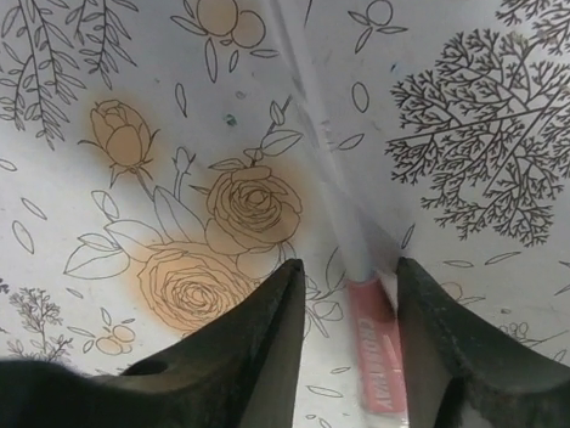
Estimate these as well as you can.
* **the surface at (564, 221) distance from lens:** 12.9 cm
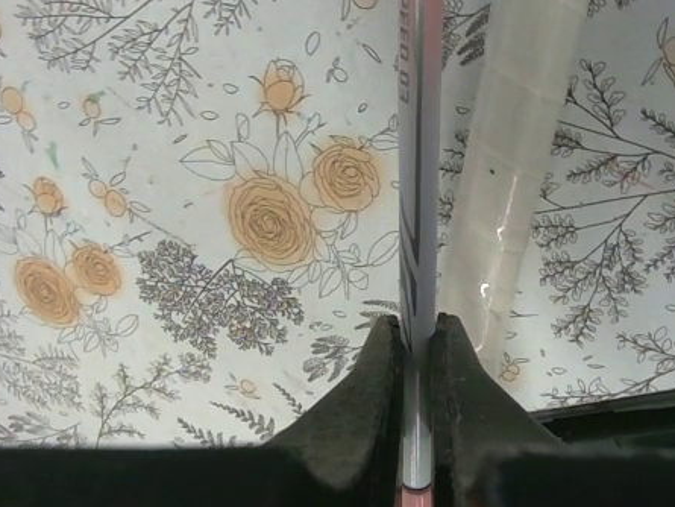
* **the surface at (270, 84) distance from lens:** 24.1 cm
